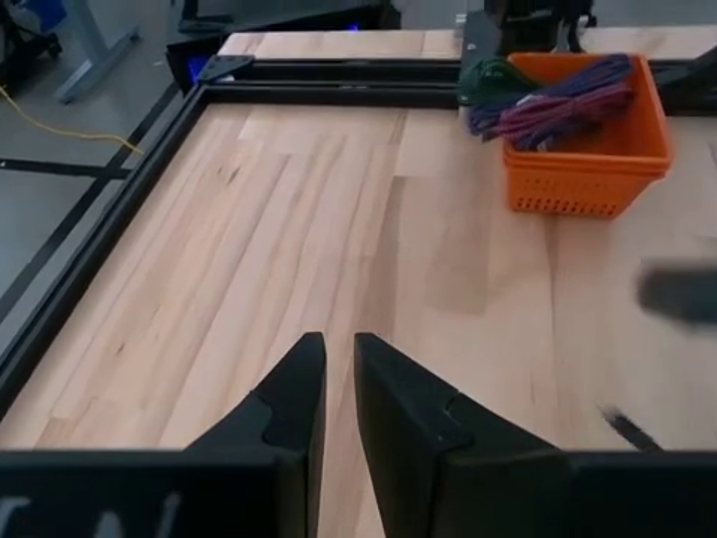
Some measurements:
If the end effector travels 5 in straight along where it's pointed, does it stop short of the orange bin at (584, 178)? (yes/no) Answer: yes
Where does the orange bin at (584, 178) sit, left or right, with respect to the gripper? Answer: right
